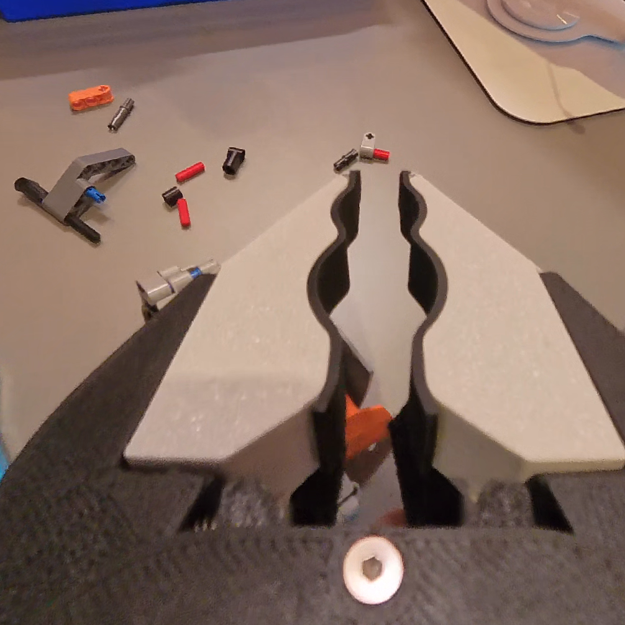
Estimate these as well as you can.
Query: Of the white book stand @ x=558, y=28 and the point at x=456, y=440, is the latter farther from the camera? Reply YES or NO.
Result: NO
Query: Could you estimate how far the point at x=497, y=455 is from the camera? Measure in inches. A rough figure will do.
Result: I'd estimate 3 inches.
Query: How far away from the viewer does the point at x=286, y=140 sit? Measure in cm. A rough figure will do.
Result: It's 29 centimetres away.
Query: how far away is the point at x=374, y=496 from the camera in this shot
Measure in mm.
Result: It's roughly 208 millimetres from the lens.
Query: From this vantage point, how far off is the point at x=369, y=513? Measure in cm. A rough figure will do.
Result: I'd say 21 centimetres.
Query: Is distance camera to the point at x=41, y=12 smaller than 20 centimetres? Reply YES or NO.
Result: NO
